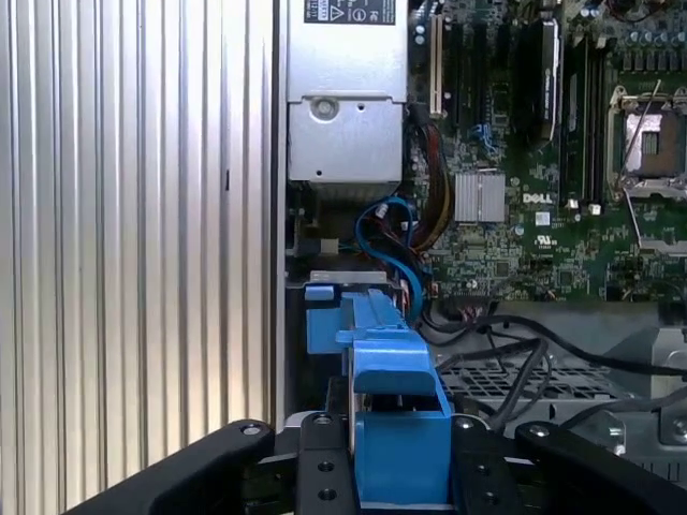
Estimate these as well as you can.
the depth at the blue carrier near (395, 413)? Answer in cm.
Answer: 10.3 centimeters
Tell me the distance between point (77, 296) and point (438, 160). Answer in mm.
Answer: 354 millimeters
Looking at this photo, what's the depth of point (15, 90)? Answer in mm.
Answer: 394 millimeters
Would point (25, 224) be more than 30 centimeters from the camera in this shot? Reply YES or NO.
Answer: YES
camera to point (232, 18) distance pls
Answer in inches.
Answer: 15.6 inches
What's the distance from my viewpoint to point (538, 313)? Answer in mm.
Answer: 391 millimeters
